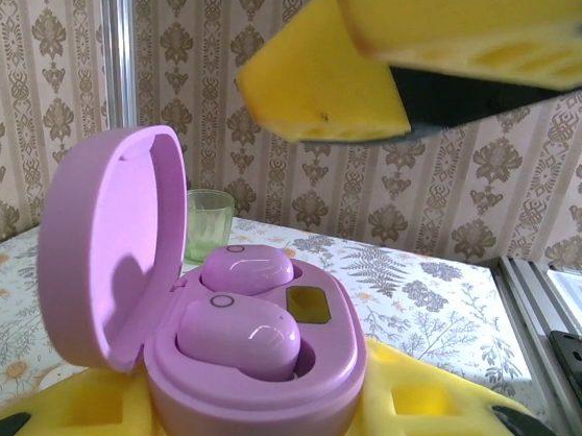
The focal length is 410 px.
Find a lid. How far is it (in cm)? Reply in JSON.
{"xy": [107, 247], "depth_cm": 7.6}
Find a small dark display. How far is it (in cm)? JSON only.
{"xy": [305, 305], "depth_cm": 8.2}
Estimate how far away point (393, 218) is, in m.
0.71
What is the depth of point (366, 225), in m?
0.73
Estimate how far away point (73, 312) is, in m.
0.05
